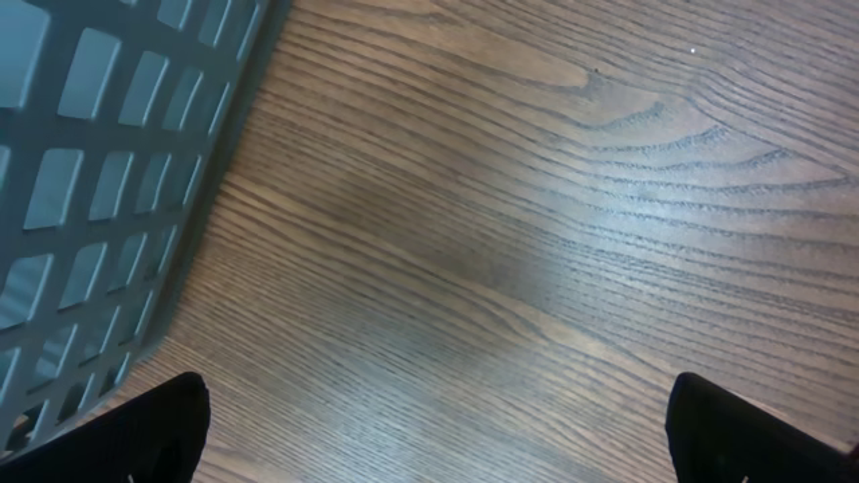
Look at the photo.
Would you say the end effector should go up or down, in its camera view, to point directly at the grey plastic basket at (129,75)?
Nudge it up.

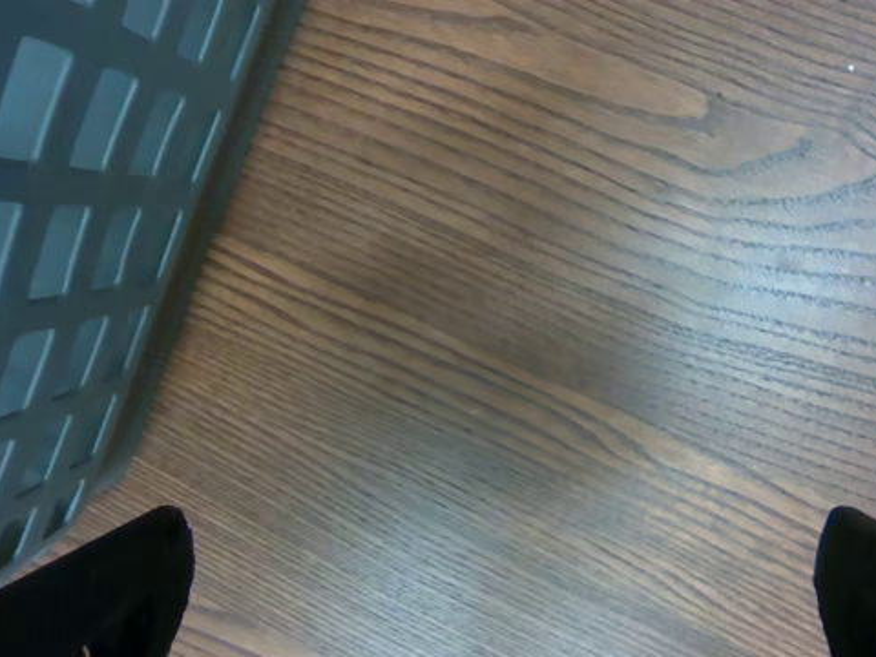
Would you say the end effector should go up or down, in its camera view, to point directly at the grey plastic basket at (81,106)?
Nudge it up.

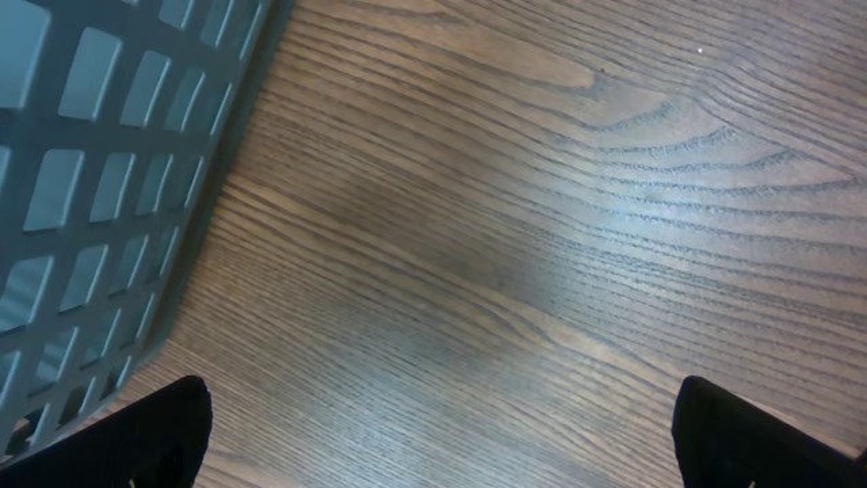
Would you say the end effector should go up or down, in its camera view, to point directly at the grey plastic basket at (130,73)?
Nudge it up.

